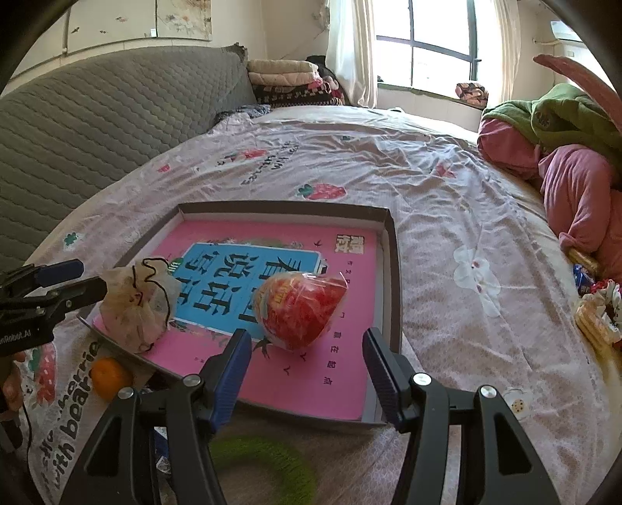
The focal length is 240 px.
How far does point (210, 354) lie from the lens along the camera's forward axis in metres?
0.17

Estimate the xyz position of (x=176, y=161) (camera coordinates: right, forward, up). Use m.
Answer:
(-0.369, 0.541, 0.309)

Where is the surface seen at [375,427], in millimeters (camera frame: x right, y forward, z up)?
(35, 103, -82)

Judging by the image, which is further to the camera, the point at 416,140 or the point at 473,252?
the point at 416,140

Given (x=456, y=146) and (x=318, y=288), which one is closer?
(x=318, y=288)

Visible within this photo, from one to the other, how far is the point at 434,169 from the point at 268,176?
0.33 meters

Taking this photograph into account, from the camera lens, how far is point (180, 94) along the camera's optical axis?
2.526 ft

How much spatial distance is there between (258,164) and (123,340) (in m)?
0.42

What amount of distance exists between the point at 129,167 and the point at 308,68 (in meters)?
1.43

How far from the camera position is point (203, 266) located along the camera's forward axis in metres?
0.25

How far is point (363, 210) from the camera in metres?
0.26

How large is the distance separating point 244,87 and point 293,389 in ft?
5.96

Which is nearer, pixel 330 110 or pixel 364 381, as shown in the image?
pixel 364 381

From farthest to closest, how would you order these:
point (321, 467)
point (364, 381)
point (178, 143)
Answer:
point (178, 143)
point (364, 381)
point (321, 467)

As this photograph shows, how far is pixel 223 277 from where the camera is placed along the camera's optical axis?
0.760ft

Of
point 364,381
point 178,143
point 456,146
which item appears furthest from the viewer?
point 178,143

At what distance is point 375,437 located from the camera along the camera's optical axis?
12.1 centimetres

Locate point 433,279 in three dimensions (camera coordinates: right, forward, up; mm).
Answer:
(125, 218, -7)

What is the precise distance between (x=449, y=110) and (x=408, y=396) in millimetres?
2953

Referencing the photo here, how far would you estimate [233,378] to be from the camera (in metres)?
0.09

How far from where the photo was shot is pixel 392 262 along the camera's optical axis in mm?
207

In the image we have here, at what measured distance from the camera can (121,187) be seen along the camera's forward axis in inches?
18.62

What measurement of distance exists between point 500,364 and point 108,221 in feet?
2.08
